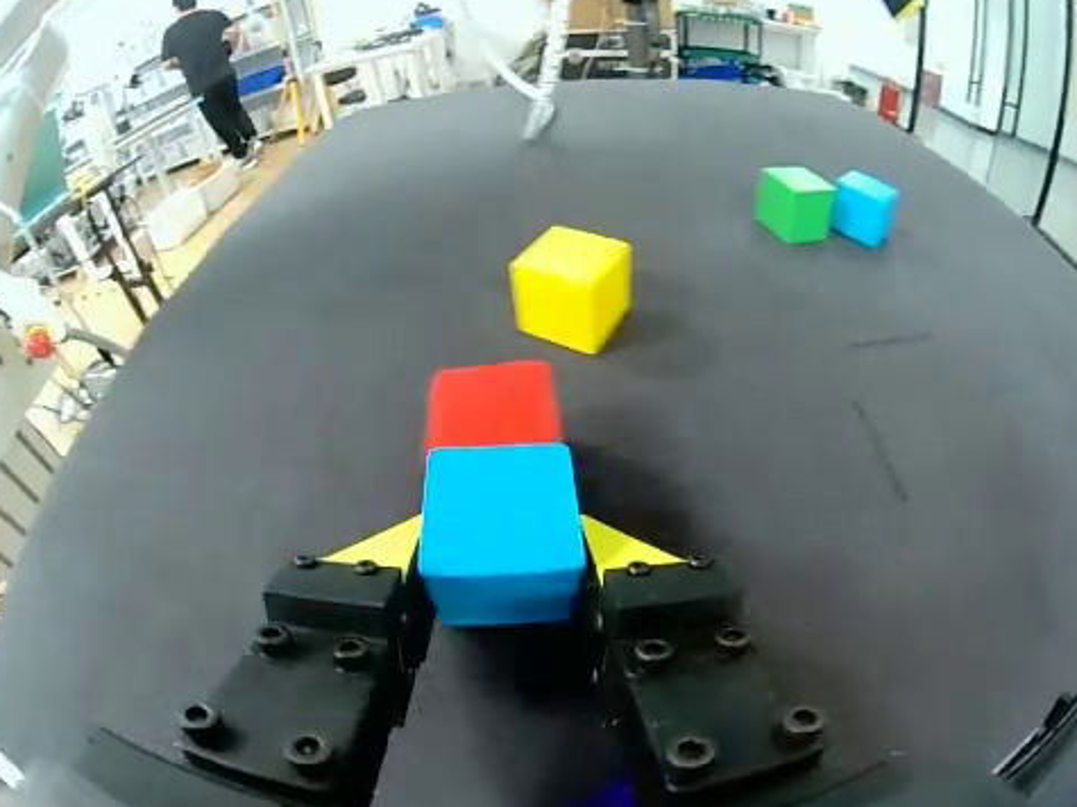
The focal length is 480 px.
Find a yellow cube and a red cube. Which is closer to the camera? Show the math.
Yellow cube: at (572, 286), depth ≈ 15.0 cm
Red cube: at (495, 402), depth ≈ 10.9 cm
Depths: 10.9 < 15.0
Answer: red cube
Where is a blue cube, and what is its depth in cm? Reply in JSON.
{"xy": [499, 531], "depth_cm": 8.2}
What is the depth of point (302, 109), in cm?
346.6
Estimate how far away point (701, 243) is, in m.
0.216
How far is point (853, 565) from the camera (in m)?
0.095
